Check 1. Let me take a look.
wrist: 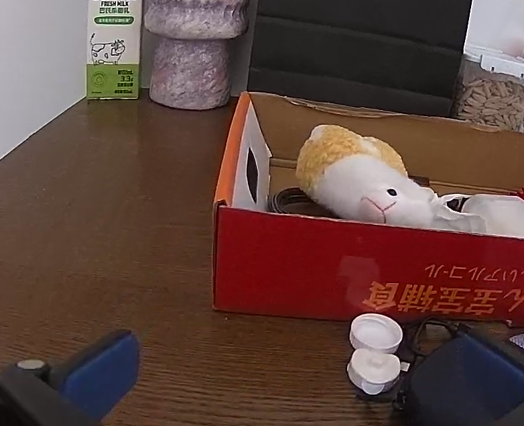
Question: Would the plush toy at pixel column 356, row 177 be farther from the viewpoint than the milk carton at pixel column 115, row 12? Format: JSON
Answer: {"value": false}

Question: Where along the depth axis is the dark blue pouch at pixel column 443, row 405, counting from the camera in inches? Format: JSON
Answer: {"value_in": 8.1}

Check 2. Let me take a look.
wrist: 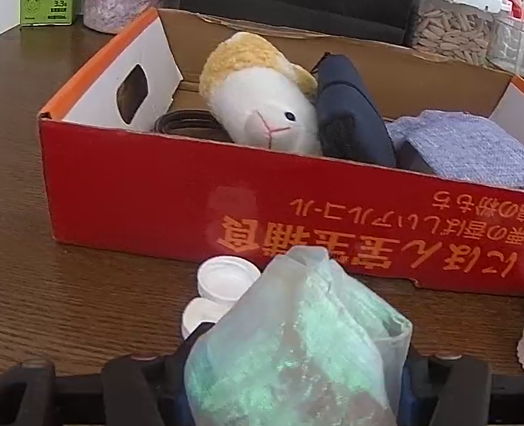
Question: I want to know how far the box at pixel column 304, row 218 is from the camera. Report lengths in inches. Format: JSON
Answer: {"value_in": 9.0}

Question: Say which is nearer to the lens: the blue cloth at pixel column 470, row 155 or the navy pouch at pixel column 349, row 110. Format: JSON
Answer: {"value": "navy pouch"}

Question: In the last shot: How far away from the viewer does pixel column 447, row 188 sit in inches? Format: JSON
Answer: {"value_in": 8.4}

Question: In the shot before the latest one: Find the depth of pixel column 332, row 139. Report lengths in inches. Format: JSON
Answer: {"value_in": 14.2}

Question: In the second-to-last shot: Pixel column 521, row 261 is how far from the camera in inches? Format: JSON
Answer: {"value_in": 10.4}

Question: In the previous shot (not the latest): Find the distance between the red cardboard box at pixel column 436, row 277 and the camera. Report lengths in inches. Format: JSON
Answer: {"value_in": 10.7}

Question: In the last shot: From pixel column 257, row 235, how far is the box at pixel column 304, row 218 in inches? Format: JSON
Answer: {"value_in": 0.9}

